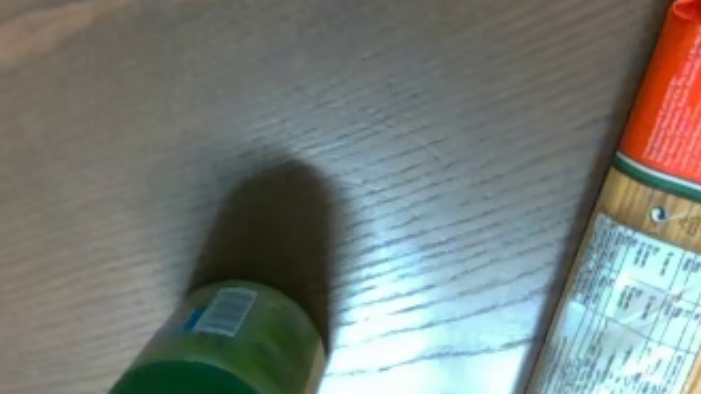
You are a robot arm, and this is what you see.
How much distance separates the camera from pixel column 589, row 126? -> approximately 23.7 cm
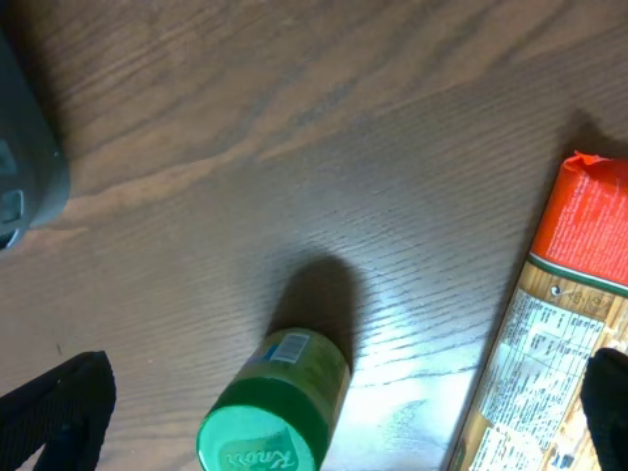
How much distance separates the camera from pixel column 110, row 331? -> approximately 33.7 cm
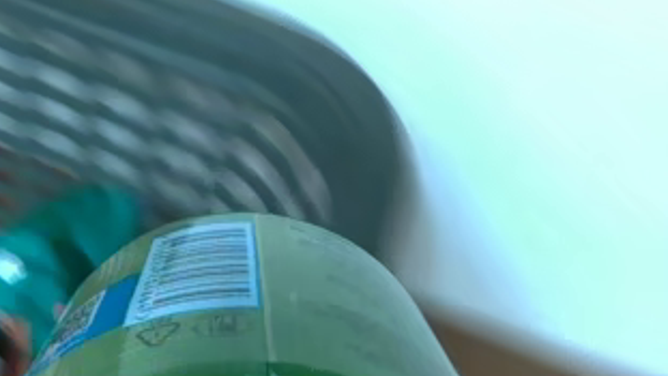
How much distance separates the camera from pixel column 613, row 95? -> approximately 40.9 cm
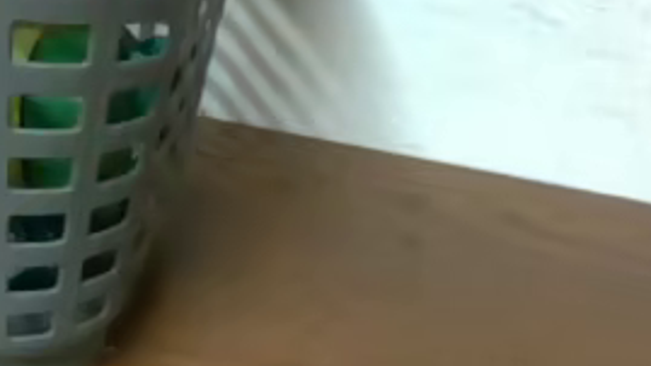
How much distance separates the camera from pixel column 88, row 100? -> approximately 24.1 cm
